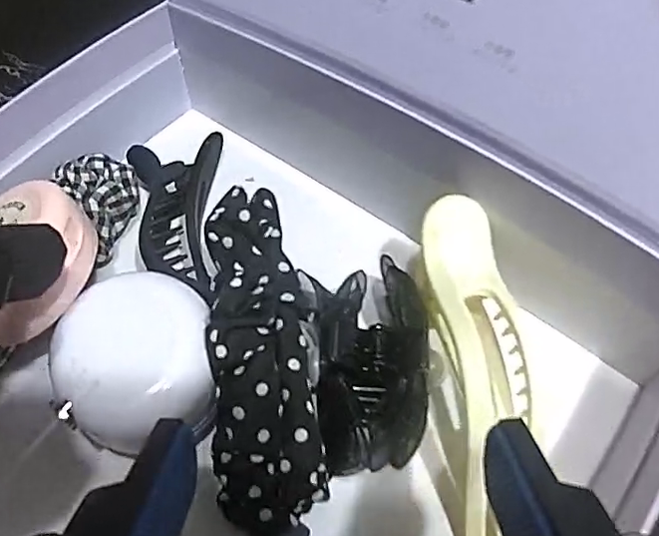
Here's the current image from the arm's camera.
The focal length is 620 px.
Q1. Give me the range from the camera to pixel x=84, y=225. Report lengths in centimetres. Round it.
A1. 17 cm

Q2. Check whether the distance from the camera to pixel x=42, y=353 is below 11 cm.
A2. nope

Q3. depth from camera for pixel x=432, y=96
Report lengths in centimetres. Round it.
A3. 17 cm

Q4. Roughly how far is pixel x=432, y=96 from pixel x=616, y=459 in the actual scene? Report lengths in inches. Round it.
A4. 5 in

